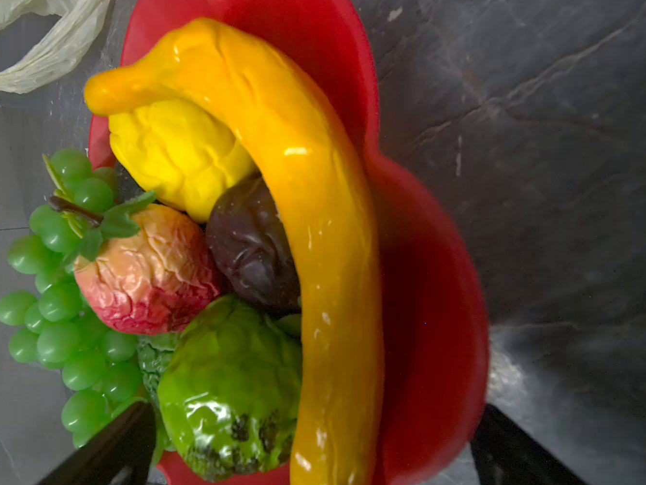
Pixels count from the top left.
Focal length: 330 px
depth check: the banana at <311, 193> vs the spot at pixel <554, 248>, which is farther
The spot at pixel <554, 248>
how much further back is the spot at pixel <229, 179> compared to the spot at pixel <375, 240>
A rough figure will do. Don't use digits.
Fifty millimetres
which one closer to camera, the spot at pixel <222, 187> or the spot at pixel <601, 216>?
The spot at pixel <601, 216>
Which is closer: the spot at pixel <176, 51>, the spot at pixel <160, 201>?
The spot at pixel <176, 51>
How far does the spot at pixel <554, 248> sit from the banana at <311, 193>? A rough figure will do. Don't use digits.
Eighty-two millimetres
